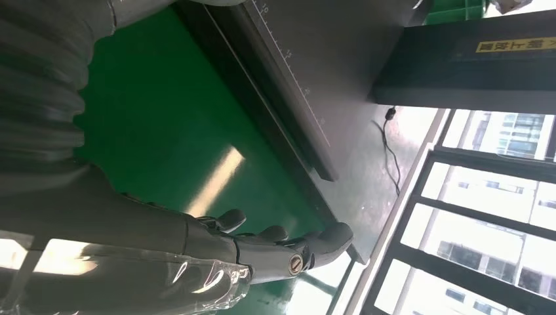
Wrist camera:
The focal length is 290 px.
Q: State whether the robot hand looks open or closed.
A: Open, seemingly holding nothing
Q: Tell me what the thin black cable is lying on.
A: The thin black cable is lying on a grey surface near the windows.
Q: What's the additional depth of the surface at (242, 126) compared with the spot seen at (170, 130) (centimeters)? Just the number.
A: 5.7
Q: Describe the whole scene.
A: A dark grey robot hand, with clear plastic around part of it, reaches across a tilted indoor view above a shiny green floor. Beside it is a grey surface with a dark panel that has ruler-like markings along its edge, a black cable, and a dark object with a yellow label. Bright windows on the right look out onto a building.
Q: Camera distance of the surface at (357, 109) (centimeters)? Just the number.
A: 35.1
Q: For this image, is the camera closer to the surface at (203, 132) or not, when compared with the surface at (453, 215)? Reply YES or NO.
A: YES
